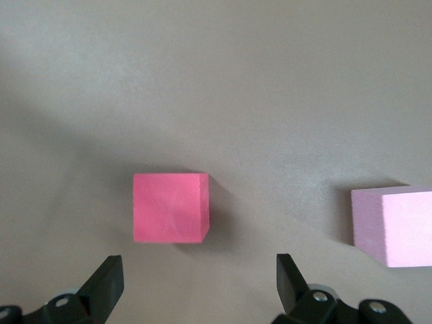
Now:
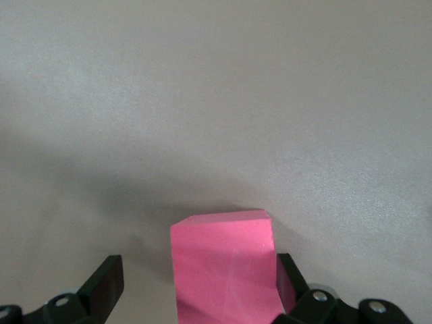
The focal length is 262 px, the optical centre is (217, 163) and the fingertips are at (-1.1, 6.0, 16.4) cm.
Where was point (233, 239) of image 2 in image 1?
[177, 190]
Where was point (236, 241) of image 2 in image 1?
[179, 192]
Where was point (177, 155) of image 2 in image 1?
[148, 128]
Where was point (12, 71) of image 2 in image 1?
[23, 49]
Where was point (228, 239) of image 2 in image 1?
[174, 190]
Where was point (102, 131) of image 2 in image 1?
[93, 105]
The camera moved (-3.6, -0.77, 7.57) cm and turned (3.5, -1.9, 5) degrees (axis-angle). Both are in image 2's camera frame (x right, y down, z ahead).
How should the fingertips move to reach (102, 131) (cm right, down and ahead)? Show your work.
Same point in image 1: (93, 105)
Lens distortion: small
Corrected for the turn = (93, 105) rotated by (-3.5, 1.9, -5) degrees = (101, 133)
Parallax in y = 133 − 131 = 2 px, too small to triangulate
Estimated depth ≈ 22.8 cm
Right of the camera = (x − centre x) × depth ÷ focal length = (102 − 217) × 22.8 ÷ 262 = -10.0 cm
Down from the camera = (y − centre y) × depth ÷ focal length = (131 − 163) × 22.8 ÷ 262 = -2.8 cm
From the fingertips = (right, down, depth) − fingertips = (-10.0, -2.8, 22.8) − (-1.1, 6.0, 16.4) = (-8.9, -8.8, 6.4) cm
If I closed now, would that point be between the fingertips? no
